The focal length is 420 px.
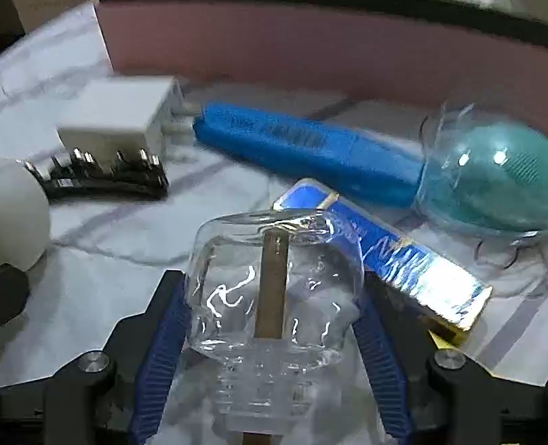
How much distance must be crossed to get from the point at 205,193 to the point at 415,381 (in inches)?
4.38

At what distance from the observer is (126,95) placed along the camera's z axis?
6.82 inches

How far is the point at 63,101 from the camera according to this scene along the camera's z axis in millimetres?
208

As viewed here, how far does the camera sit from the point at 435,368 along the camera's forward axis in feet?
0.247

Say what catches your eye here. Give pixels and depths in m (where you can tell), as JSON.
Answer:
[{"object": "blue-and-gold box", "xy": [404, 262], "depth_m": 0.127}, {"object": "clear glass bottle", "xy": [277, 296]}, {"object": "black hair clip", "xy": [104, 178], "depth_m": 0.160}, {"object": "blue case", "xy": [309, 154], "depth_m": 0.158}]

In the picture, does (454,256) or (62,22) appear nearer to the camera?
(454,256)

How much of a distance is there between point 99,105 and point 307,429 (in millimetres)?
155

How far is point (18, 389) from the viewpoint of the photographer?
0.232 ft

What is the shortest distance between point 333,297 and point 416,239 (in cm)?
5.2

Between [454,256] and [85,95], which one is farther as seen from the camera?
[85,95]

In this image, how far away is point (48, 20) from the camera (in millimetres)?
944

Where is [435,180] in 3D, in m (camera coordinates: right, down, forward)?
(0.060, -0.015, 0.147)

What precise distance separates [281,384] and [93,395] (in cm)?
4.7

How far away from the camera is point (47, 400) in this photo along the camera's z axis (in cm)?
6.4

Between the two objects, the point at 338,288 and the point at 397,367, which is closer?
the point at 397,367

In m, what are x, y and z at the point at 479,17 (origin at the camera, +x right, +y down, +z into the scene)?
(0.089, -0.085, 0.148)

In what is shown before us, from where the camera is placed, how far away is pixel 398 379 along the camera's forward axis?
7.7 centimetres

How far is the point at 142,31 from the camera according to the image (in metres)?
0.201
